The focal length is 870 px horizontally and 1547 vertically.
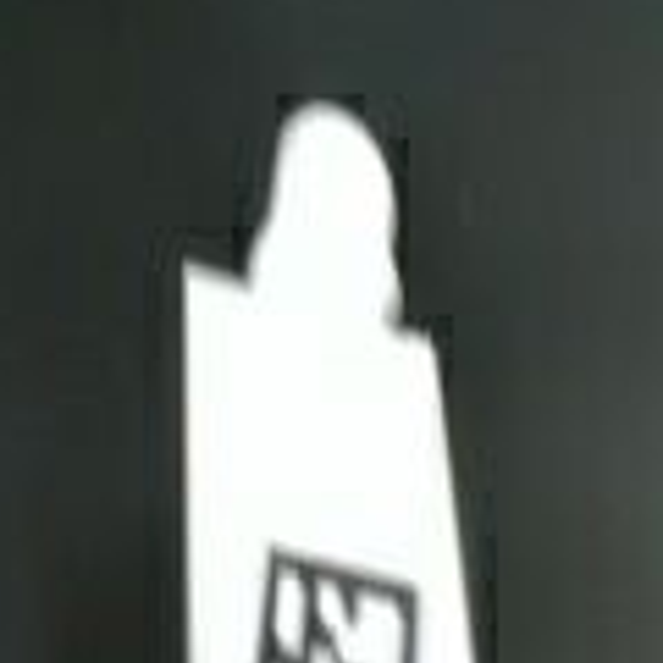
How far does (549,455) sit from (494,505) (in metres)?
0.012

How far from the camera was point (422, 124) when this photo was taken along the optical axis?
183mm

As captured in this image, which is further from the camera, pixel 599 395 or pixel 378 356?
pixel 599 395

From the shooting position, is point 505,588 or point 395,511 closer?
point 395,511

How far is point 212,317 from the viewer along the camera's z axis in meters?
0.121

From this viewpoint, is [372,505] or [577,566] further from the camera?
[577,566]

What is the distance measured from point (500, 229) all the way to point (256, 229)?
4.8 centimetres

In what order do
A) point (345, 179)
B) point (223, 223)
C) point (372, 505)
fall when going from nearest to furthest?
point (372, 505) < point (345, 179) < point (223, 223)

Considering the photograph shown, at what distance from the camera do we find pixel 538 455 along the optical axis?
156mm

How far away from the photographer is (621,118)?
0.185 m

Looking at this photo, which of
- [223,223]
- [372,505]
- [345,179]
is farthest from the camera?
[223,223]

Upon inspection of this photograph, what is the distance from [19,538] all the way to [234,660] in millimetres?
61

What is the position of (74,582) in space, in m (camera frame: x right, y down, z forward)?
(-0.043, 0.024, 0.144)

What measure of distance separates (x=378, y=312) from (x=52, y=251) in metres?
0.070

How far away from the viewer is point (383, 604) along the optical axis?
0.348 feet

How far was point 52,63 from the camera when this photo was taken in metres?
0.185

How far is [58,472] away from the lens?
0.152 m

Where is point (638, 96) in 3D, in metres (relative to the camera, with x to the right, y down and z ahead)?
(0.065, -0.028, 0.188)

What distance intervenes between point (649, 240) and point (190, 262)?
0.297 ft

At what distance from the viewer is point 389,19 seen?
0.193 metres

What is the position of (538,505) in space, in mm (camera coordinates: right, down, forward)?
(36, 17, 153)

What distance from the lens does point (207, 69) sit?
0.610 ft
